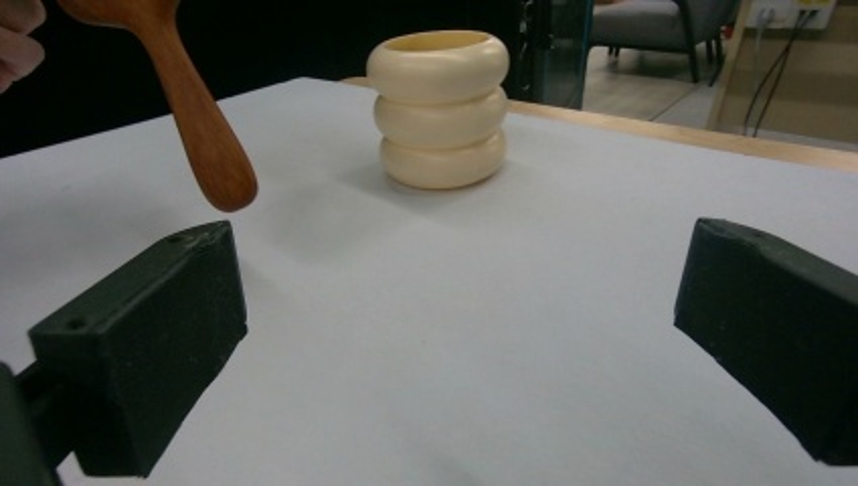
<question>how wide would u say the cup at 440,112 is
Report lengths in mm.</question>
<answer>~99 millimetres.</answer>
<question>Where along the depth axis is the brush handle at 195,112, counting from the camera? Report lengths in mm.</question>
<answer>~227 millimetres.</answer>
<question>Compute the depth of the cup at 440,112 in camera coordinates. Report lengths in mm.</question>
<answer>~302 millimetres.</answer>
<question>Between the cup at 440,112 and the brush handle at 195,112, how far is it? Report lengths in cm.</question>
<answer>~15.1 centimetres.</answer>
